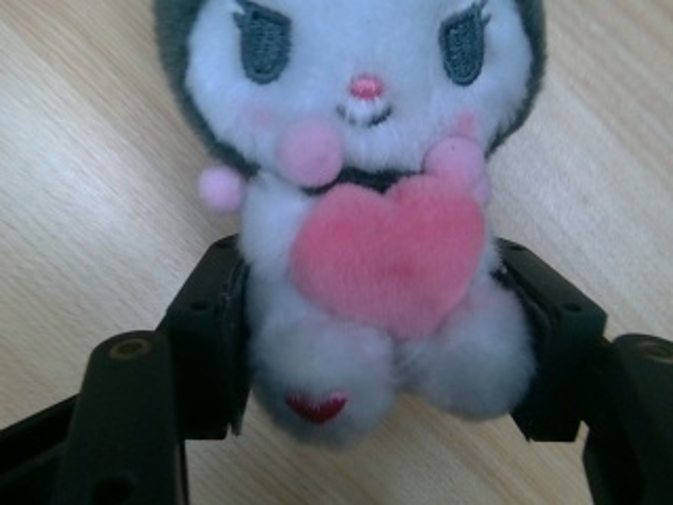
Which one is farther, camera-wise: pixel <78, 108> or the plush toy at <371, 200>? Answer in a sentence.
Pixel <78, 108> is farther.
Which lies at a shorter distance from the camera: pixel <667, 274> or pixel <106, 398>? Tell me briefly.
Pixel <106, 398>, I think.
